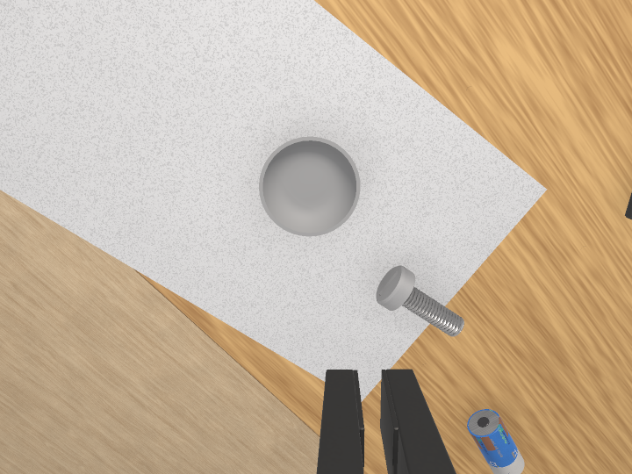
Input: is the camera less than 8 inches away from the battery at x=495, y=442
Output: No.
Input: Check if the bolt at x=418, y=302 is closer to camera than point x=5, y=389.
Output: Yes.
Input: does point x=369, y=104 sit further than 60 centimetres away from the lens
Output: No.
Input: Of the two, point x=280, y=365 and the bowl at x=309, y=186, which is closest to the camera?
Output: The bowl at x=309, y=186 is nearer.
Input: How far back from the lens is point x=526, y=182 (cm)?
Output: It's about 38.3 centimetres away.
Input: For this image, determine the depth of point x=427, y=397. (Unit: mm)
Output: 447 millimetres or so.
